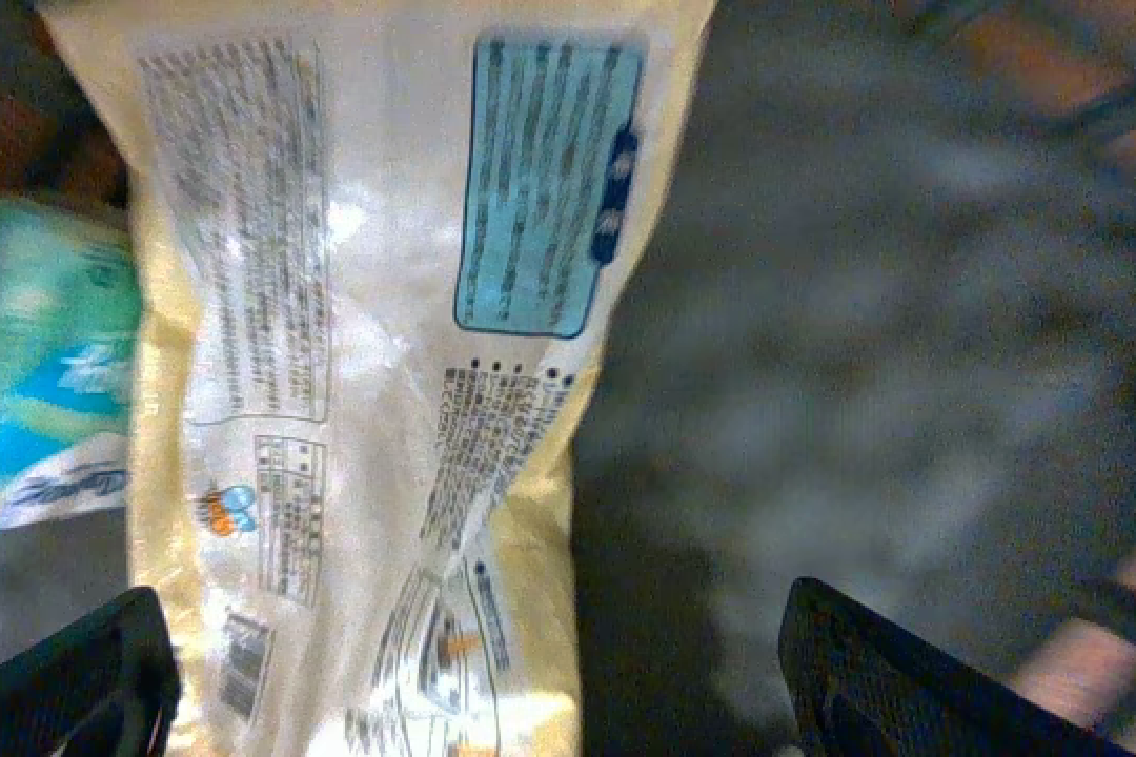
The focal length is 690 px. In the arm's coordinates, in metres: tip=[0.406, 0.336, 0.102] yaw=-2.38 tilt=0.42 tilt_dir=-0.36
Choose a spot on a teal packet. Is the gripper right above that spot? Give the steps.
Teal packet: pixel (11, 459)
Where the gripper would land: (531, 493)
Offset right in the picture: about -0.104 m
Offset up in the picture: about 0.013 m
Picture right, in the arm's axes = (cos(yaw), sin(yaw)) = (cos(-2.38), sin(-2.38)) = (-0.724, -0.690)
Picture up, in the arm's axes = (-sin(yaw), cos(yaw)) = (0.690, -0.724)
Move = offset right * picture right + offset up * picture up = -0.104 * (-0.724, -0.690) + 0.013 * (0.690, -0.724) = (0.084, 0.062) m
Goal = tip + move = (0.406, 0.336) + (0.084, 0.062) = (0.490, 0.398) m
Distance to move = sqrt(0.084^2 + 0.062^2) = 0.104 m
Lined up (within 0.02 m)? 0.104 >= 0.02, so no
